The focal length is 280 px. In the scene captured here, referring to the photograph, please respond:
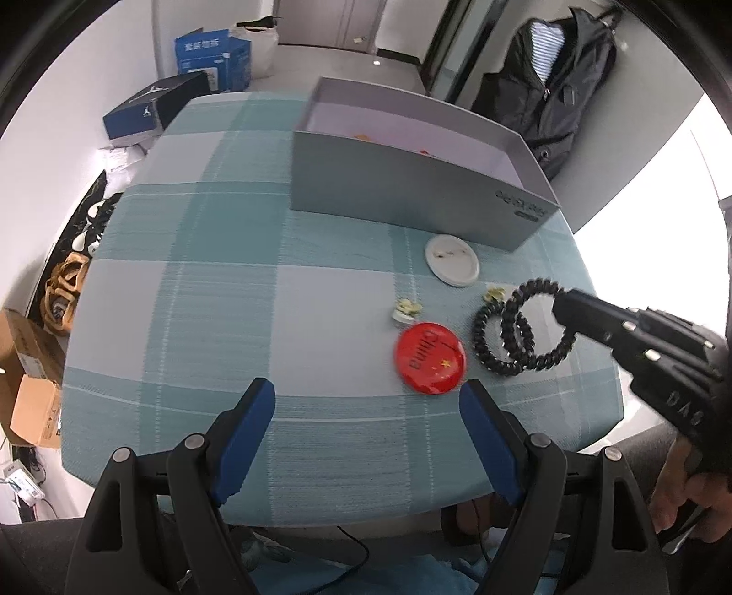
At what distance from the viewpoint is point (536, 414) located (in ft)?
0.512

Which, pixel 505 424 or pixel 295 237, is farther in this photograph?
pixel 295 237

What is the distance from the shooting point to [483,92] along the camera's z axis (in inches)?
17.04

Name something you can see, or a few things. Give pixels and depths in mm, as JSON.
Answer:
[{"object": "white round badge", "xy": [452, 259], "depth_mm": 187}, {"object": "grey box", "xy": [411, 192], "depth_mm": 161}]

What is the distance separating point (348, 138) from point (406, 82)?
1.829 m

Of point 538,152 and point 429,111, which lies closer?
point 429,111

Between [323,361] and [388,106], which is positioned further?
[388,106]

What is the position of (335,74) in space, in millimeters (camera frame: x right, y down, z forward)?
(-177, -1369, 1194)

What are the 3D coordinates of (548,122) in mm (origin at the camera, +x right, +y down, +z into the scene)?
(322, -335, 334)

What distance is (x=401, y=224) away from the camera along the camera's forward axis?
189mm

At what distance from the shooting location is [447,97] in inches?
30.43

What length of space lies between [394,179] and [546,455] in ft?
0.503

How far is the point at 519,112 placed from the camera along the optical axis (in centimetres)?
35.3

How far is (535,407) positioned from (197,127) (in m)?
0.375

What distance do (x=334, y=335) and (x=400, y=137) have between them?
7.15 inches

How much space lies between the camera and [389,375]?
0.149 meters

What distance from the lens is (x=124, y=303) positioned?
0.407ft

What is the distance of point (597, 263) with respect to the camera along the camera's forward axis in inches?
18.19
